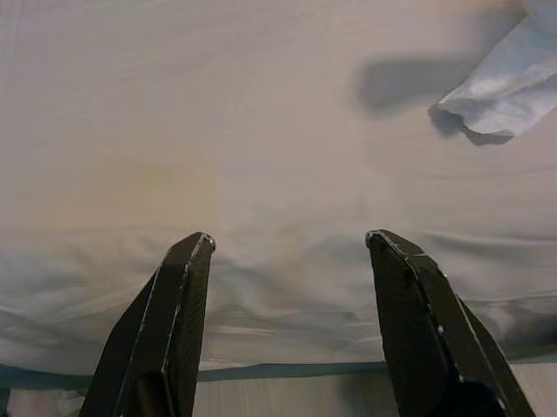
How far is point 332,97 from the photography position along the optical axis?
0.246m

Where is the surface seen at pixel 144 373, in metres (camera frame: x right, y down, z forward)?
(-0.021, 0.026, 0.066)

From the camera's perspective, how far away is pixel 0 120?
27.4cm

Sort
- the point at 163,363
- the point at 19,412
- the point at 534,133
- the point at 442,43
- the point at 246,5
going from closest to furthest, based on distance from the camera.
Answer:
the point at 163,363 < the point at 534,133 < the point at 442,43 < the point at 246,5 < the point at 19,412

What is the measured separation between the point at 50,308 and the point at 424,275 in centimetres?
22.8

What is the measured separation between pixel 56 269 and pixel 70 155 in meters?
0.070

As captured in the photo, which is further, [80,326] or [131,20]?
[131,20]

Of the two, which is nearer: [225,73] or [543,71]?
[543,71]

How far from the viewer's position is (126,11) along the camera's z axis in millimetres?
310

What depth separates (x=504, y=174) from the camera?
0.211 metres

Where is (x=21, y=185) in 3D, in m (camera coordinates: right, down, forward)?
(-0.153, -0.014, 0.248)

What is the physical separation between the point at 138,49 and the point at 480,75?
216 mm

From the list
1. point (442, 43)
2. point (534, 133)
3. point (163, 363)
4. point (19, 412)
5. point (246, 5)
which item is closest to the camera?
point (163, 363)

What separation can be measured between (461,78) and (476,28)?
0.127ft

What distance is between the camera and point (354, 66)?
253 millimetres

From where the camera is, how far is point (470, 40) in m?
0.247

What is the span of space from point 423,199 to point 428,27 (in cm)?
11.4

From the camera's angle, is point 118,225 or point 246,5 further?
point 246,5

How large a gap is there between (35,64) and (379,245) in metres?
0.296

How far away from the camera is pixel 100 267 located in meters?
0.228

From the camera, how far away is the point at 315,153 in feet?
0.761

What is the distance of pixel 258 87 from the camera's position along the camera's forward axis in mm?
258

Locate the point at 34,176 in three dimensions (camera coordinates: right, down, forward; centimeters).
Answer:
(-14.6, -1.9, 25.0)
